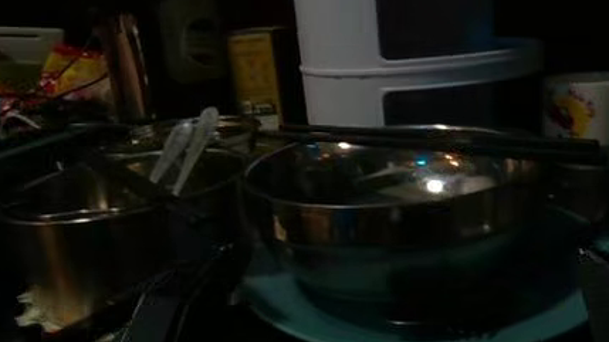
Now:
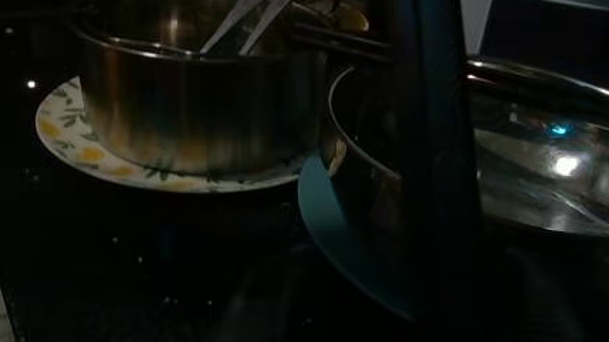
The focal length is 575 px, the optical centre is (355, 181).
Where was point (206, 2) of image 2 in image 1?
[130, 170]
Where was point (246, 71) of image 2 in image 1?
[174, 210]
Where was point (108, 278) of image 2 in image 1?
out of view
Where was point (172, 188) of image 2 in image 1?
hidden
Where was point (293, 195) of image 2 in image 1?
[245, 313]
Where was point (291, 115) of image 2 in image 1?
[226, 242]
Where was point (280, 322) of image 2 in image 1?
on the gripper
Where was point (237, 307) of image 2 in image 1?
on the gripper
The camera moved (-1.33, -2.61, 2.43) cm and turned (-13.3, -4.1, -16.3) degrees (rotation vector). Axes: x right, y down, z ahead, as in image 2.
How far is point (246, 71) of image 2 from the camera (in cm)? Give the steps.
Same point in image 1: (174, 210)
Lens distortion: small
Without the rotation = (174, 210) rotated by (13.3, 4.1, 16.3) degrees = (232, 31)
Disparity in y = 31 − 71 = -40 px
Pixels from centre = 31 − 181 = -150 px
Depth = (focal length × move down − pixels from centre × move ahead) ÷ disparity = (575 × (-2.61) − (-150) × 2.43) ÷ (-40) = (-1500.75 − (-364.5)) ÷ (-40) = -1136.25 ÷ (-40) = 28.4 cm
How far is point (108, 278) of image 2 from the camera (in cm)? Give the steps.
Same point in image 1: out of view, so can't triangulate
Depth by eye ≈ 24.4 cm
